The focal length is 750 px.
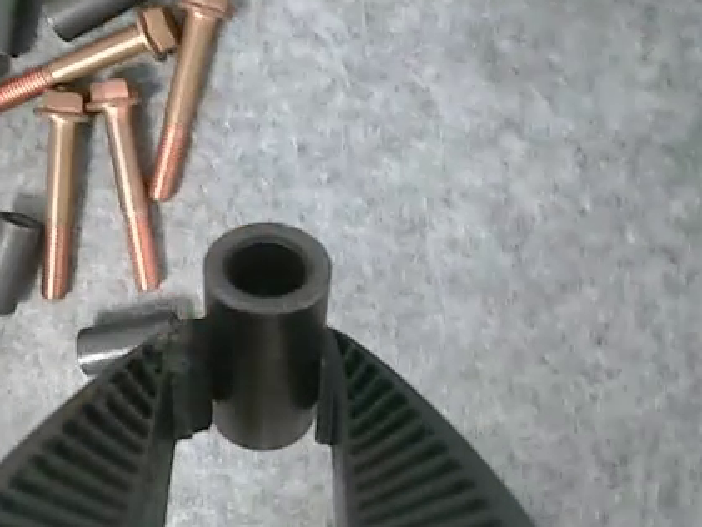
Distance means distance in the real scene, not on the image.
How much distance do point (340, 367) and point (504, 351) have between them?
164mm

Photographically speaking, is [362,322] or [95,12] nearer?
[95,12]

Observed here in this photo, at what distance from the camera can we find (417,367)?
275 millimetres

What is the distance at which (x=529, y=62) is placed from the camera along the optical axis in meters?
0.257

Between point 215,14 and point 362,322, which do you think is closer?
point 215,14

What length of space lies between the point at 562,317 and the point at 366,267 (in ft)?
0.234

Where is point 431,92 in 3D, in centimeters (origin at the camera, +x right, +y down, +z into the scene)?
(2.8, -5.9, 25.9)

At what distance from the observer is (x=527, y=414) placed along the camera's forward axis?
27.7cm

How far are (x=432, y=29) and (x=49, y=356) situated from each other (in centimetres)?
18.2

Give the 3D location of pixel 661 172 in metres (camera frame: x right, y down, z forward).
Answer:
(0.105, -0.031, 0.263)

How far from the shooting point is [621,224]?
0.873ft

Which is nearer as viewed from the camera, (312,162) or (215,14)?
(215,14)

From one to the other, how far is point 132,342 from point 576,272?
156 millimetres

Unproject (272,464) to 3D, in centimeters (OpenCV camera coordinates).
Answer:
(-2.9, 7.4, 28.1)

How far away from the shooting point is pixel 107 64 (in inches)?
9.75

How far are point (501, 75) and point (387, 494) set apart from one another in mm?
193

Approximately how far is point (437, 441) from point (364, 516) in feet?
0.055

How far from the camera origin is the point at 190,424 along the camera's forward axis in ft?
0.391

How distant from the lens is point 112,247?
0.268 meters

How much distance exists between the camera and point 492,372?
0.275 metres

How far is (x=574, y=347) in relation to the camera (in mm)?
273
